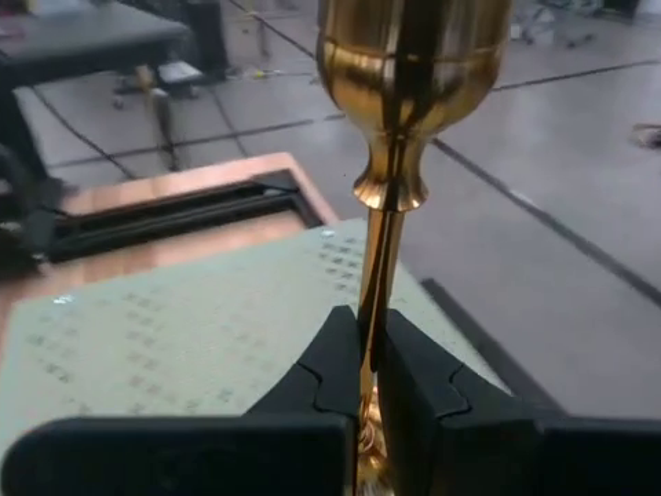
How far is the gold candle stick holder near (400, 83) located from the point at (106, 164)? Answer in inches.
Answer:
As the crow flies, the gold candle stick holder near (400, 83) to the point at (106, 164) is 109.9 inches.
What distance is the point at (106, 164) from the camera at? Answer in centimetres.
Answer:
The estimated depth of the point at (106, 164) from the camera is 251.6 centimetres.
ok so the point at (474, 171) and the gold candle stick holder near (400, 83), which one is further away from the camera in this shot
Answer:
In terms of distance to the camera, between the point at (474, 171) and the gold candle stick holder near (400, 83) the larger belongs to the point at (474, 171).
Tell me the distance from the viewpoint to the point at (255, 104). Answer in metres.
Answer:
The point at (255, 104) lies at roughly 3.226 metres from the camera.
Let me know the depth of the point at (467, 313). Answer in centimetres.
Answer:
Seen from the camera, the point at (467, 313) lies at a depth of 155.2 centimetres.
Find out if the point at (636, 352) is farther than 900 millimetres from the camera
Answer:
Yes
